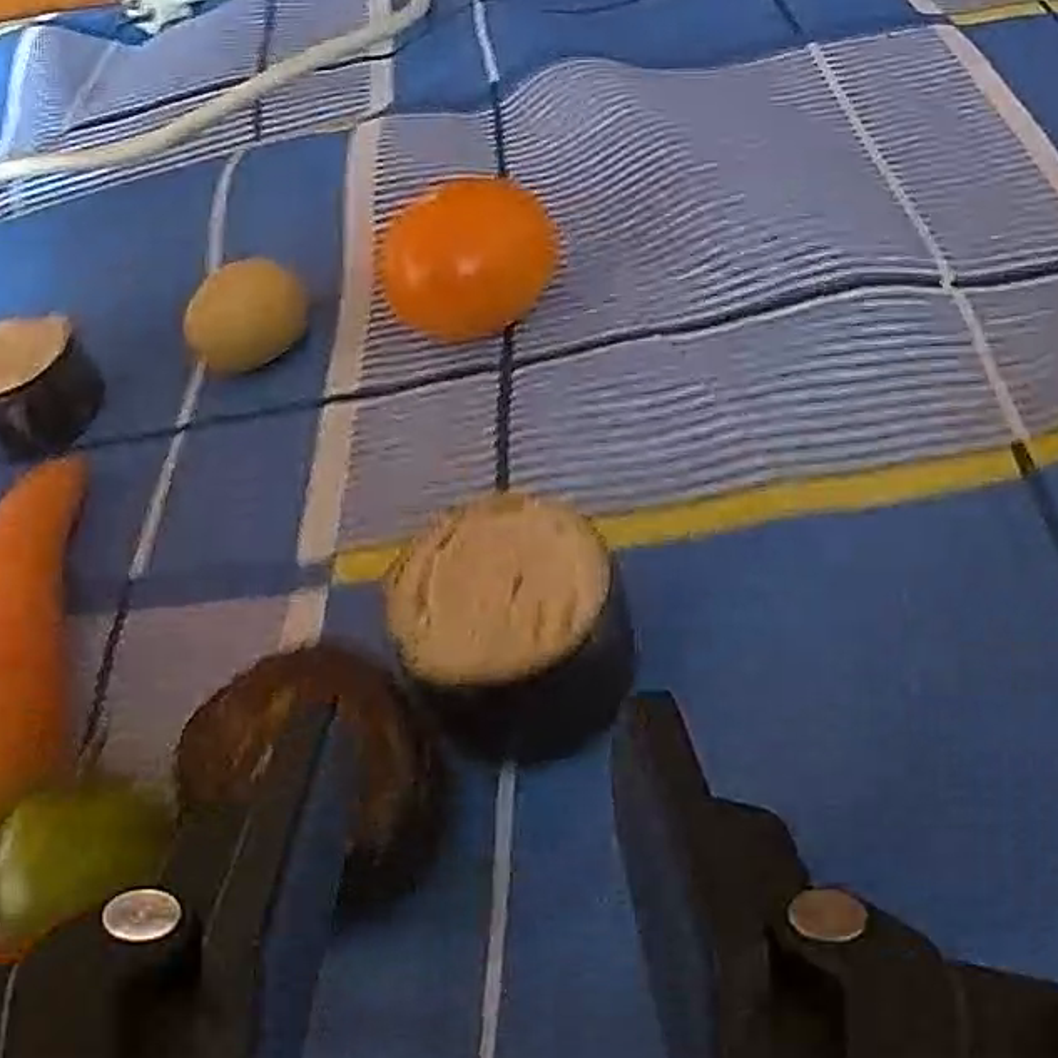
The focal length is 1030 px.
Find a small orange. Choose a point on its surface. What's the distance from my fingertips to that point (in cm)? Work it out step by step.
Where the fingertips would meet: pixel (489, 727), depth ≈ 12.9 cm
Small orange: pixel (470, 254), depth ≈ 20.8 cm
Ahead = object depth − fingertip depth = 20.8 − 12.9 = 7.9 cm
Right of the fingertips ≈ -0.3 cm
Down from the fingertips ≈ -7.5 cm
Distance = √(ahead² + right² + down²) = √(7.9² + (-0.3)² + (-7.5)²) = 10.9 cm
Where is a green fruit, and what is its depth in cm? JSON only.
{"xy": [71, 851], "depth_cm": 12.9}
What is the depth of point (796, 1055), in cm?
6.6
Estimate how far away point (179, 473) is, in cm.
21.9
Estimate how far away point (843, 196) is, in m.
0.220
